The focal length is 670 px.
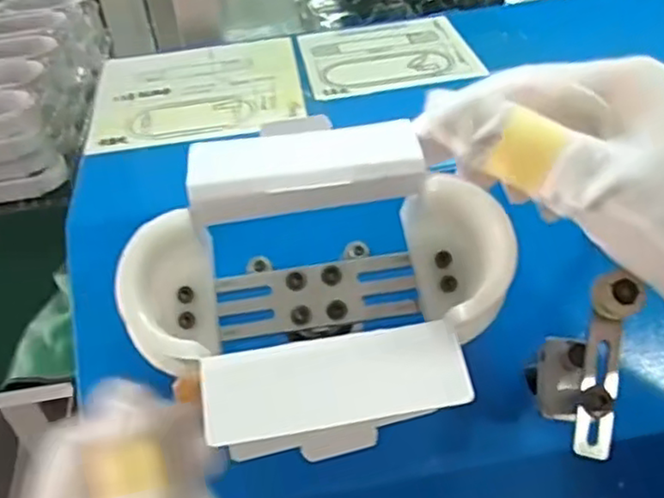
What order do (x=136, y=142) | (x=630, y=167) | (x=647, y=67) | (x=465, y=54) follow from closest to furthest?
(x=630, y=167)
(x=647, y=67)
(x=136, y=142)
(x=465, y=54)

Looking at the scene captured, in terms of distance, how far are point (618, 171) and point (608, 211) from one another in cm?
1.1

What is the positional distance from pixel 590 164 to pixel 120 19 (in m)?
0.491

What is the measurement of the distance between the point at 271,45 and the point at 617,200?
1.056 feet

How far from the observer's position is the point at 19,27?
98.0cm

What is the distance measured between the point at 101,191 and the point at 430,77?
0.201 m

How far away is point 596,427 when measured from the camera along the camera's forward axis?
239mm

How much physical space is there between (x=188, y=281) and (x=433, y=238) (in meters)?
0.099

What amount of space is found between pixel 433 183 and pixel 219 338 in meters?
0.109

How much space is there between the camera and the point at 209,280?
0.885 ft

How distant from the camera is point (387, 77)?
1.339 feet

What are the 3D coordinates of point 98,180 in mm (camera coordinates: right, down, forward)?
(-124, -36, 351)

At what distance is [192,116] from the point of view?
391 millimetres

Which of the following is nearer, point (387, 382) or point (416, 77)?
point (387, 382)

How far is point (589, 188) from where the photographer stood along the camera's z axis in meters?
0.182

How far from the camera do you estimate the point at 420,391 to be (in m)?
0.206

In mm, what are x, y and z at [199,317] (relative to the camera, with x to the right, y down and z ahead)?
(-53, 27, 264)

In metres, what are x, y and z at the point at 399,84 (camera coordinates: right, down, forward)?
(0.041, -0.099, 0.401)

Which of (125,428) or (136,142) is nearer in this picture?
(125,428)

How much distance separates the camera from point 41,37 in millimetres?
931

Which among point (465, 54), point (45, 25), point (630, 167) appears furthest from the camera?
point (45, 25)

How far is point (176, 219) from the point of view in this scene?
0.737 ft

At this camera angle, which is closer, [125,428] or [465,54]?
[125,428]
